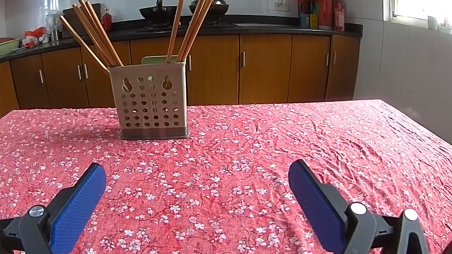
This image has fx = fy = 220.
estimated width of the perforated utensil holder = 0.128 m
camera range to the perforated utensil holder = 0.370 m
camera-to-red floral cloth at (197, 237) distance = 0.204 m
